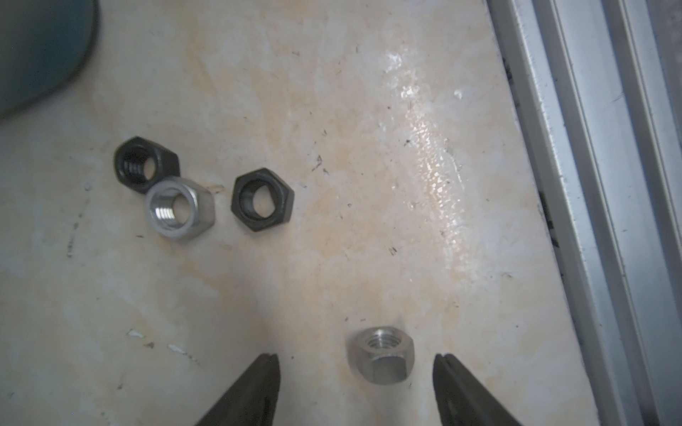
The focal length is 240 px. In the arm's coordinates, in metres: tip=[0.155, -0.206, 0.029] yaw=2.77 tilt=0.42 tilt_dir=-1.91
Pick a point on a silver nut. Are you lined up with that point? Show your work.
Silver nut: at (382, 356)
Where the gripper would land: (350, 335)
Error right in the picture ≈ 0.013 m
Error up in the picture ≈ 0.002 m
Picture right, in the arm's axes = (cos(yaw), sin(yaw)) = (cos(2.77), sin(2.77)) = (-0.932, 0.363)
Picture up, in the arm's axes = (-sin(yaw), cos(yaw)) = (-0.363, -0.932)
Move = error right × picture right + error up × picture up = 0.013 × (-0.932, 0.363) + 0.002 × (-0.363, -0.932) = (-0.013, 0.003) m
Goal = tip + move = (0.155, -0.206) + (-0.013, 0.003) = (0.142, -0.203) m
Distance to move = √((-0.013)² + 0.003²) = 0.013 m
Lined up (within 0.02 m)? 0.013 < 0.02, so yes
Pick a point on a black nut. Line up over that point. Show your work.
Black nut: at (261, 199)
Where the gripper would land: (350, 335)
Error right in the picture ≈ -0.042 m
Error up in the picture ≈ 0.061 m
Picture right, in the arm's axes = (cos(yaw), sin(yaw)) = (cos(2.77), sin(2.77)) = (-0.932, 0.363)
Picture up, in the arm's axes = (-sin(yaw), cos(yaw)) = (-0.363, -0.932)
Move = error right × picture right + error up × picture up = -0.042 × (-0.932, 0.363) + 0.061 × (-0.363, -0.932) = (0.017, -0.072) m
Goal = tip + move = (0.155, -0.206) + (0.017, -0.072) = (0.172, -0.278) m
Distance to move = √(0.017² + (-0.072)²) = 0.074 m
Lined up already (within 0.02 m)? 0.074 ≥ 0.02, so no
